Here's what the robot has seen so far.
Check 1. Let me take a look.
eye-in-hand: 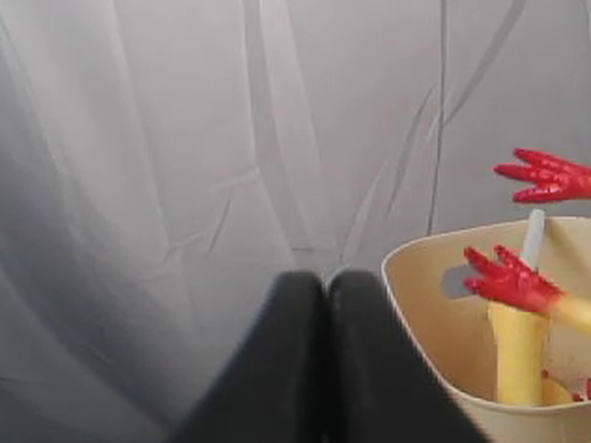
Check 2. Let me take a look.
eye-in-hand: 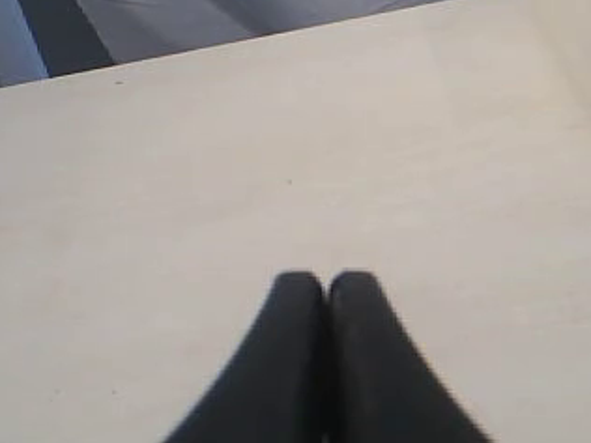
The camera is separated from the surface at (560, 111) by 0.520 metres.
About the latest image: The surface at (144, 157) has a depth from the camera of 0.583 metres.
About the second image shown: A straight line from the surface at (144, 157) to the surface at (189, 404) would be 0.220 metres long.
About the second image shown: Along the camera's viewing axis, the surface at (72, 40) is 1.041 metres out.
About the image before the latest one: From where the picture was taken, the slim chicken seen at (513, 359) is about 0.584 metres away.
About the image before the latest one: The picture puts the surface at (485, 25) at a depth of 0.796 metres.
